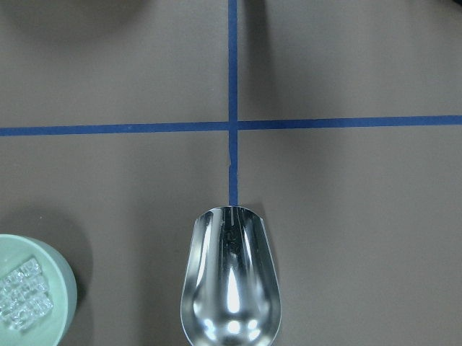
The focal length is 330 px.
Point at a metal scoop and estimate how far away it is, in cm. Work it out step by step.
Pixel: (231, 282)
Edge pixels: (185, 276), (276, 276)
Apparent size = 276 - 185 = 91 px
Physical size ≈ 9.3 cm
Distance = focal length * physical size / apparent size = 330 * 9.3 / 91 = 33.7 cm
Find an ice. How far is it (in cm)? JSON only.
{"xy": [22, 292], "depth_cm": 37.5}
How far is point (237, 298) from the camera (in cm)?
33.1
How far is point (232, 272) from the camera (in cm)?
33.7
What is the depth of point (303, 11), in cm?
37.5
